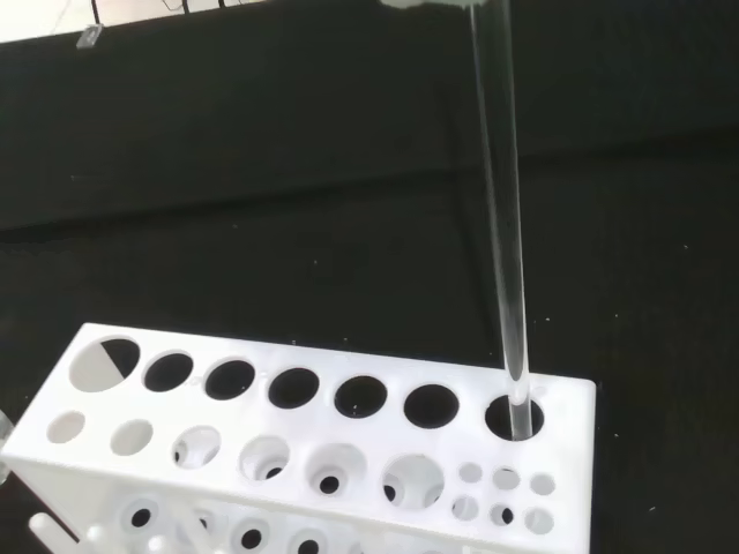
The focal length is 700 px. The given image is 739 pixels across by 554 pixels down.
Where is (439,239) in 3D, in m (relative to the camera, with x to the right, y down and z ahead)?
(0.044, -0.026, 0.469)

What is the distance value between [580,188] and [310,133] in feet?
0.722

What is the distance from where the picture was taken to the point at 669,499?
330 mm

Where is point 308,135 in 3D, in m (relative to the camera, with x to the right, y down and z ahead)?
(-0.052, -0.116, 0.572)

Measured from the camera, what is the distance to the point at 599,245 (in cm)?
44.8

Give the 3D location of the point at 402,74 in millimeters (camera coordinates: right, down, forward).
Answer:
(26, -179, 620)

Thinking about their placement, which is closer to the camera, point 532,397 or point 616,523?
point 532,397

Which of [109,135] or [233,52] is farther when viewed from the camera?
[233,52]

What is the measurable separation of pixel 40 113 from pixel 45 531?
468 mm

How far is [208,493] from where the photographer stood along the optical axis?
262 mm

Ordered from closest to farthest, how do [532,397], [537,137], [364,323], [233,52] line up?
[532,397] < [364,323] < [537,137] < [233,52]

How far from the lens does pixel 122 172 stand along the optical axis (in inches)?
22.30

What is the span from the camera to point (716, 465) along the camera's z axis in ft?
1.110

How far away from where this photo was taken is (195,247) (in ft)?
1.620

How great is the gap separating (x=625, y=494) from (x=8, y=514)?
31.0cm

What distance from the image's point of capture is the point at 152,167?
1.859ft

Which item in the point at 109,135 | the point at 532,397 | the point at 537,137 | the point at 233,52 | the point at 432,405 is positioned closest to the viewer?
the point at 532,397

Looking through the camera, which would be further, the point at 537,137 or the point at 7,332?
the point at 537,137

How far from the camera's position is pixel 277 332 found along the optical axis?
430 mm

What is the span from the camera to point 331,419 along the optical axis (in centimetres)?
27.5

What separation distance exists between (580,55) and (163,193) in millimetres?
364

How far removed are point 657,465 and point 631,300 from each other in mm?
106

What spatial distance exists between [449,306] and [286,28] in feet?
1.343
